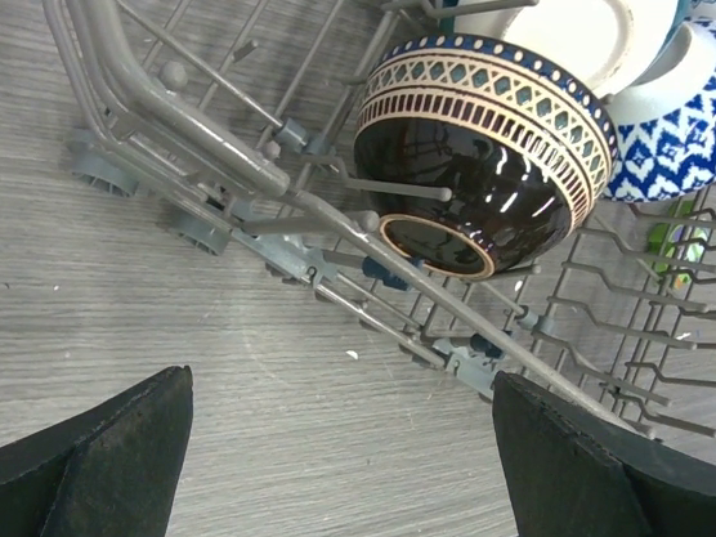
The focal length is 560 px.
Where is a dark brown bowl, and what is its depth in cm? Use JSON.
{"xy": [484, 125], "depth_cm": 19.1}
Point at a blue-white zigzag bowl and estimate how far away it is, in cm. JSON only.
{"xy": [681, 116], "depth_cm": 28.6}
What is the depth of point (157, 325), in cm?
26.6
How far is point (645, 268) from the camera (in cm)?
46.2
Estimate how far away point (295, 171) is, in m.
0.288
